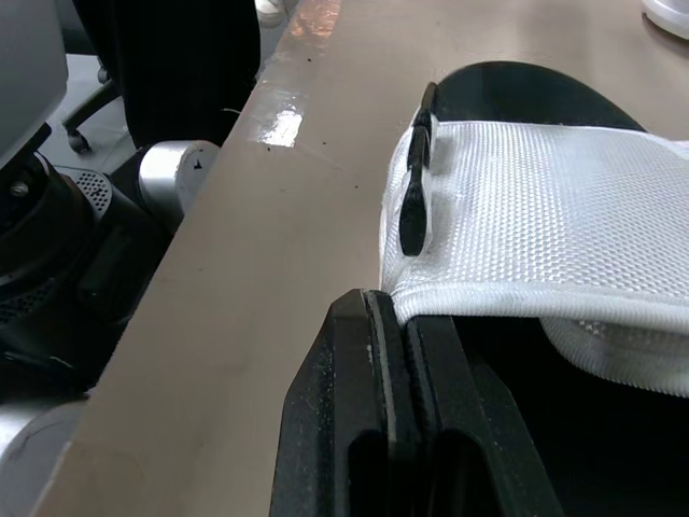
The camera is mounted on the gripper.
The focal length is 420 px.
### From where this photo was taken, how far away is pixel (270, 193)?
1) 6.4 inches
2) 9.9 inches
1

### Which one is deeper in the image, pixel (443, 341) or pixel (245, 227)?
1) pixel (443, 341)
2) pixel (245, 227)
2

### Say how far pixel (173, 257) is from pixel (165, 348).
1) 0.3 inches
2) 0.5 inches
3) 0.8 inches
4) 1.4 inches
4

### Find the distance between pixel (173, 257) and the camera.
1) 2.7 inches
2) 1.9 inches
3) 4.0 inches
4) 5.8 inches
4

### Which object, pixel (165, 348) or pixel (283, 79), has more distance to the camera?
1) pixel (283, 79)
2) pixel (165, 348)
1

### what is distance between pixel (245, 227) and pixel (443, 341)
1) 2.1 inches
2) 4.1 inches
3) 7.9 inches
2

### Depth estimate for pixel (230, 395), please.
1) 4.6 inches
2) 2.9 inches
1

